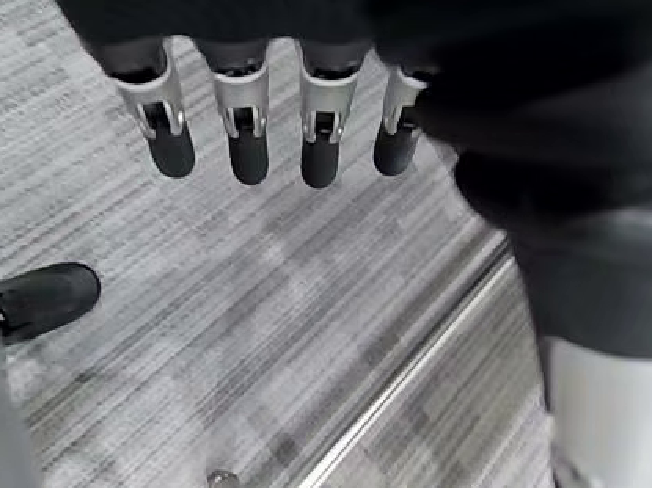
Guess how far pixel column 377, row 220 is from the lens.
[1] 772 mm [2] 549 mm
[1] 772 mm
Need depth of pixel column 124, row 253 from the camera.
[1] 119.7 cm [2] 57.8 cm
[2] 57.8 cm
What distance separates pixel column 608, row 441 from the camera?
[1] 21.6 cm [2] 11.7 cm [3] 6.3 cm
[3] 6.3 cm
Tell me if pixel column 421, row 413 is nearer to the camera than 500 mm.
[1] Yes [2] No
[2] No
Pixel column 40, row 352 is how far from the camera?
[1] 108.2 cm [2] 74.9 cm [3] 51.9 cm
[3] 51.9 cm
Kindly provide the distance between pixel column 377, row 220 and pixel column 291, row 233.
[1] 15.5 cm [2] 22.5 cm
[1] 15.5 cm
